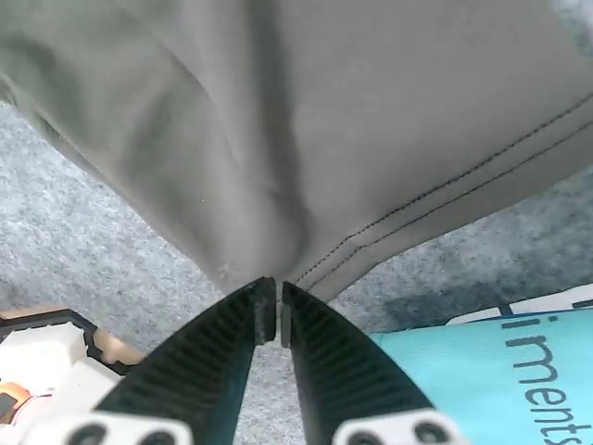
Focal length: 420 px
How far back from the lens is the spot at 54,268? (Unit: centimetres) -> 22.0 cm
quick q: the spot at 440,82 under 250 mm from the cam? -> yes
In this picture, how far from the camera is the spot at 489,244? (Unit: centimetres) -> 17.2 cm
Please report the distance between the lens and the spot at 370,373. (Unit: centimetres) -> 9.2 cm
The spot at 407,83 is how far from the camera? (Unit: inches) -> 5.6 in
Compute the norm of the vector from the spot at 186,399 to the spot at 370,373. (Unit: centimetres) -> 3.9 cm
